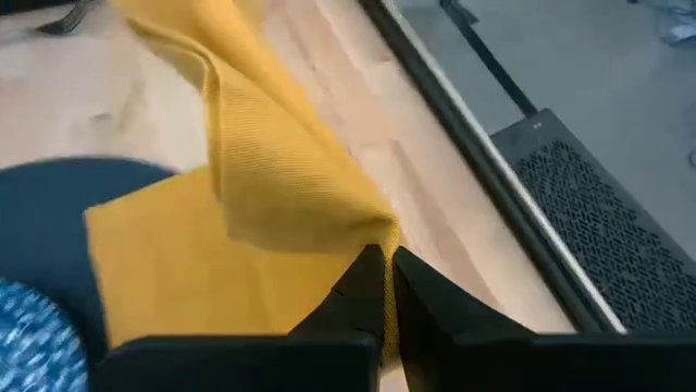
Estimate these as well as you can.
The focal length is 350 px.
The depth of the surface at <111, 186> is 32.0 centimetres.
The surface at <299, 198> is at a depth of 10.6 centimetres.
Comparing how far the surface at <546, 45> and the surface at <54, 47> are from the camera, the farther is the surface at <546, 45>.
